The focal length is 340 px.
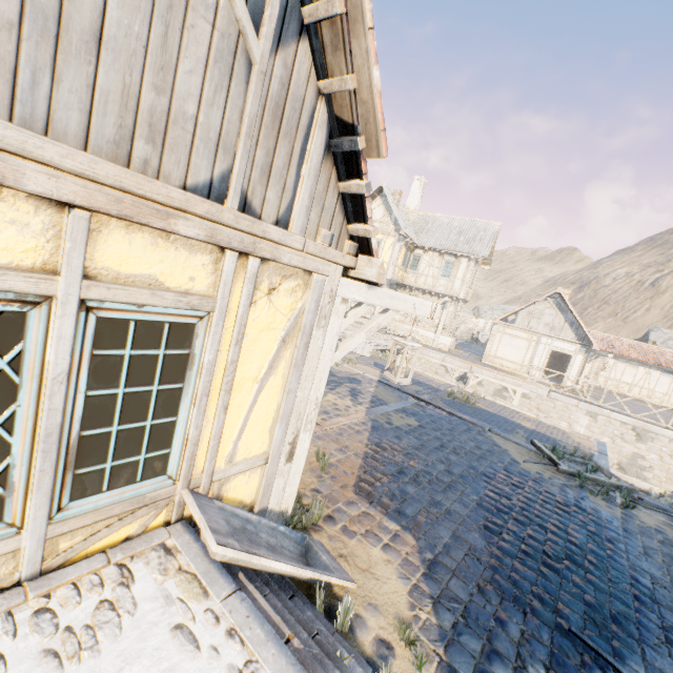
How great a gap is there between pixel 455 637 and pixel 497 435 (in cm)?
677

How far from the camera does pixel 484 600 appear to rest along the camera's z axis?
11.8 feet

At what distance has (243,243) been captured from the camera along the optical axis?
2328mm

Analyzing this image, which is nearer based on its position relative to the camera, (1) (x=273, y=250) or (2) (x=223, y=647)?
(2) (x=223, y=647)

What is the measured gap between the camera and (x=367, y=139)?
2.63 metres

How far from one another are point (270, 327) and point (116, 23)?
6.32ft

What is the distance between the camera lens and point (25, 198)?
4.90ft

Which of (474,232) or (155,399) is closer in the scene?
(155,399)

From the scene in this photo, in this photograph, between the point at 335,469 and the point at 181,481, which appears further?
the point at 335,469

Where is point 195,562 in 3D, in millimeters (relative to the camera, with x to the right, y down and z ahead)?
(-976, 1557, 2322)

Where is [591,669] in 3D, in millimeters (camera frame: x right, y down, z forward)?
(2381, 3108, 3143)

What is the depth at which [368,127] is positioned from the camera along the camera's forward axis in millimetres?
2564

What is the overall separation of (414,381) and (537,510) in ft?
23.5

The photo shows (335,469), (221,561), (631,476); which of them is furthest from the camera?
(631,476)

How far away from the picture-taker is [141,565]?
7.24 ft

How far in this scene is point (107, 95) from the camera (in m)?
1.62

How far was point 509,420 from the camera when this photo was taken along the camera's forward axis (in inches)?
433

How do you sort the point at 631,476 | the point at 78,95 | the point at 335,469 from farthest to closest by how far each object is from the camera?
the point at 631,476 → the point at 335,469 → the point at 78,95

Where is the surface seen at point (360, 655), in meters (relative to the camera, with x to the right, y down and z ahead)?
(0.18, 2.47, 2.61)

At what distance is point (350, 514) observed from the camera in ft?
14.4

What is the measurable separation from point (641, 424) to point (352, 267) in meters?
21.4

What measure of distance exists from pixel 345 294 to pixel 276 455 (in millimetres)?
1742

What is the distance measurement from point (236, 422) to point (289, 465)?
1081 mm
